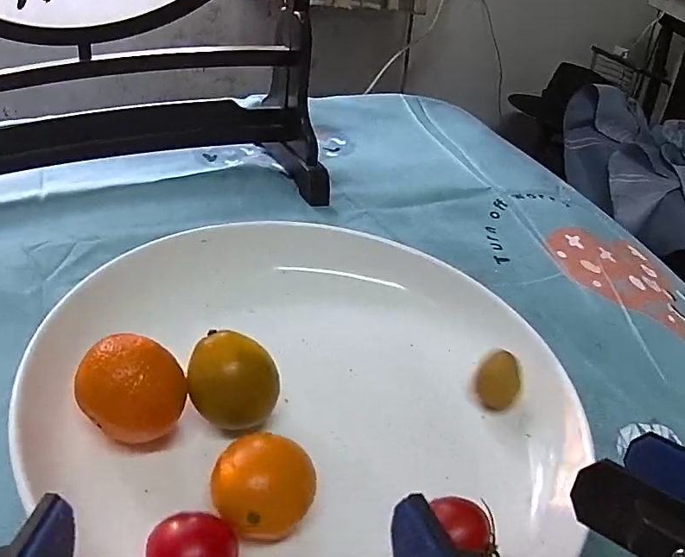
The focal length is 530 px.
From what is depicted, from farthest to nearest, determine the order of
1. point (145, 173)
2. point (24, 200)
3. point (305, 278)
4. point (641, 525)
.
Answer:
1. point (145, 173)
2. point (24, 200)
3. point (305, 278)
4. point (641, 525)

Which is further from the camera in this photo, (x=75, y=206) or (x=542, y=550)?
(x=75, y=206)

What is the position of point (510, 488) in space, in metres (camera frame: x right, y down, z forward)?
(0.080, 0.090, 0.220)

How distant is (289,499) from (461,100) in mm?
1230

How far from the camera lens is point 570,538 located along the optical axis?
17.4 cm

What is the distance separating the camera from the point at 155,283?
0.27 m

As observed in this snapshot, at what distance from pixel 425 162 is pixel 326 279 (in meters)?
0.24

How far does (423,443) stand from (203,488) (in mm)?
103

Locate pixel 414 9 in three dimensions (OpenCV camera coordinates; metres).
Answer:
(0.158, -0.516, 0.924)

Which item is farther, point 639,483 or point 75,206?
point 75,206

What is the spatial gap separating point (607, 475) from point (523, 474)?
0.11m

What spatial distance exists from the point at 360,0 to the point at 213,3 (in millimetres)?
279

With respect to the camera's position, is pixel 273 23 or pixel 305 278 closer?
pixel 305 278

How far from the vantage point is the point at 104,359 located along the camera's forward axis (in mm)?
184

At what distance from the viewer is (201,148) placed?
485 millimetres

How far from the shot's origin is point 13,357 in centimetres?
23.1

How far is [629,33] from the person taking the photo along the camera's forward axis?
1264 mm

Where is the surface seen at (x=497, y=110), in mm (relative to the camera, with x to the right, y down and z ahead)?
(413, -440, 1299)

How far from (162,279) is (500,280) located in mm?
221

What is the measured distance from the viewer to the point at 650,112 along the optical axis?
1332 mm

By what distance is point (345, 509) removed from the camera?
19.9 cm

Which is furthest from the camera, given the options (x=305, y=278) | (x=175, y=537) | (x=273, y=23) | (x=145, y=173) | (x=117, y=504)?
(x=273, y=23)

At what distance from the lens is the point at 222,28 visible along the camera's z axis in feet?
3.10
